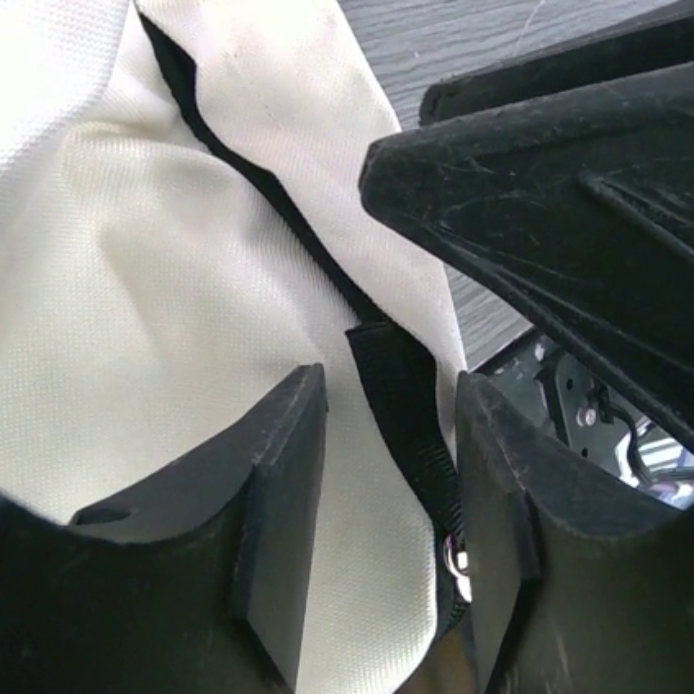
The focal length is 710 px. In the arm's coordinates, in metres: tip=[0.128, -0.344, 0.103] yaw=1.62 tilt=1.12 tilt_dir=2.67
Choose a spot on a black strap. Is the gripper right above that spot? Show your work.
Black strap: pixel (400, 383)
Where the gripper would land: (384, 389)
Error right in the picture ≈ 0.020 m
Error up in the picture ≈ -0.001 m
Picture right, in the arm's axes = (cos(yaw), sin(yaw)) = (cos(1.62), sin(1.62)) = (-0.049, 0.999)
Picture up, in the arm's axes = (-sin(yaw), cos(yaw)) = (-0.999, -0.049)
Move = error right · picture right + error up · picture up = 0.020 · (-0.049, 0.999) + (-0.001) · (-0.999, -0.049) = (0.000, 0.020) m
Target = tip + move = (0.128, -0.344) + (0.000, 0.020) = (0.128, -0.324) m
Distance to move = √(0.000² + 0.020²) = 0.02000 m
Lined up (within 0.02 m)? 0.02000 ≥ 0.02, so no
